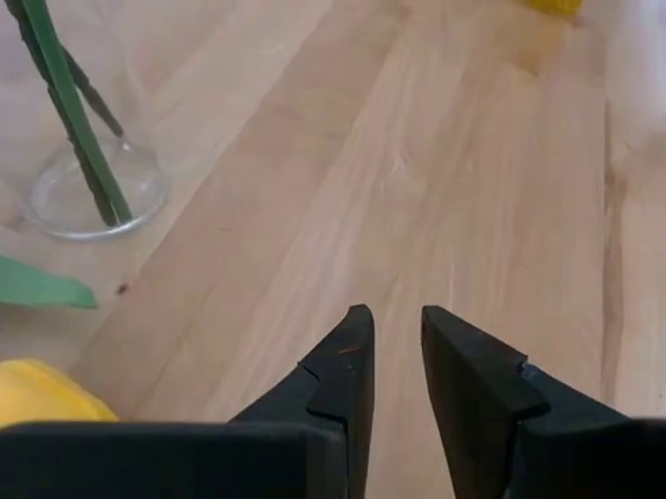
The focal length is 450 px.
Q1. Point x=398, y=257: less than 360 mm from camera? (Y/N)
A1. Y

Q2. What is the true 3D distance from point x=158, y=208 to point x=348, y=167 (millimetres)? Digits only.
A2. 88

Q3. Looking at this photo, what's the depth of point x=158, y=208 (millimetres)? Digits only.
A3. 189

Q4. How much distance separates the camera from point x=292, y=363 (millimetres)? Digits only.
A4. 163

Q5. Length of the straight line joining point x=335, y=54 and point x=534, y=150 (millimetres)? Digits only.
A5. 127

